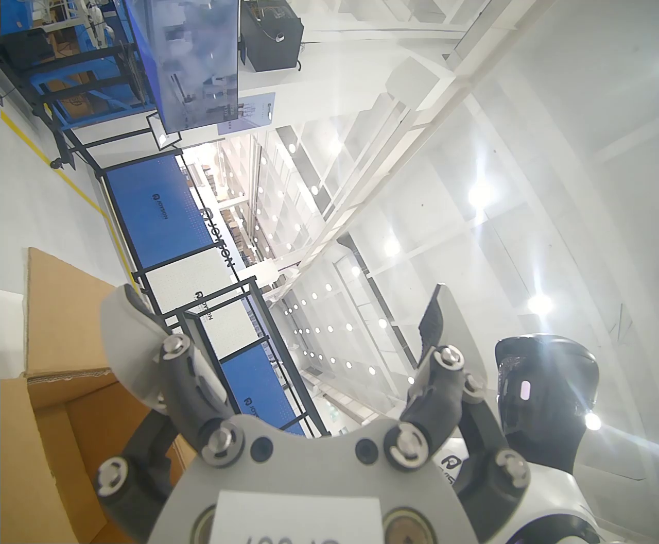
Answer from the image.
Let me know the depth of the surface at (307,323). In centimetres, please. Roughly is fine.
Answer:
735 centimetres
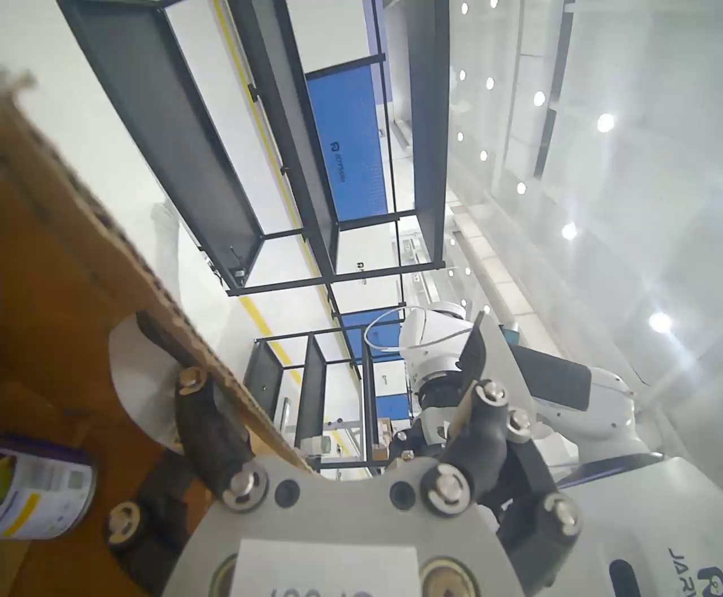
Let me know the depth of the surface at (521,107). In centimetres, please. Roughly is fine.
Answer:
431 centimetres
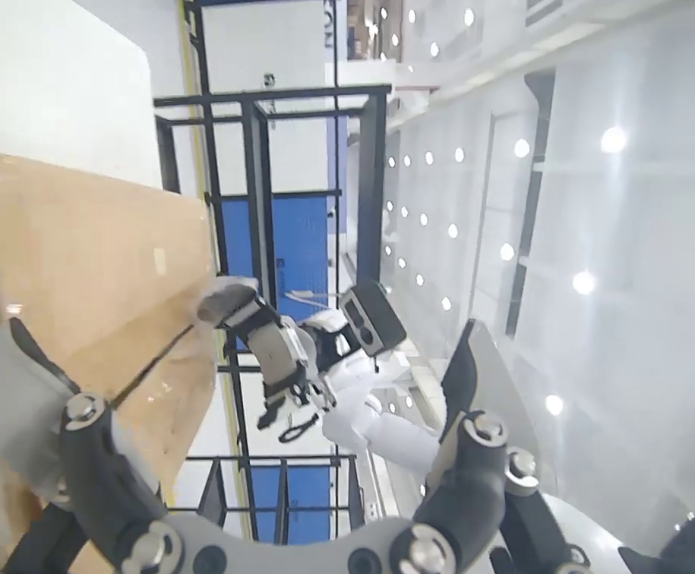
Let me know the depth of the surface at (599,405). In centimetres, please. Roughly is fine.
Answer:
447 centimetres
